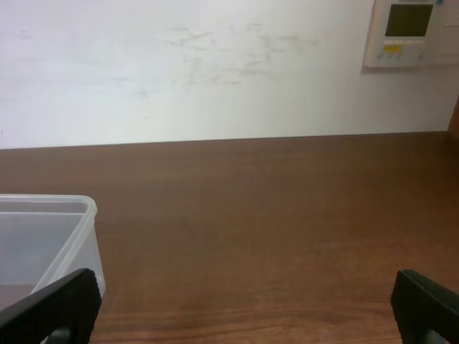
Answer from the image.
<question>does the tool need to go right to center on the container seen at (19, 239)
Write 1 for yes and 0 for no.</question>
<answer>0</answer>
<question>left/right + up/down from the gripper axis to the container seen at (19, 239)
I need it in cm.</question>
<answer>left: 20.4 cm; down: 10.2 cm</answer>
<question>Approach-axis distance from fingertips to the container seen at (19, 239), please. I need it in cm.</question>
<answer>15.6 cm</answer>
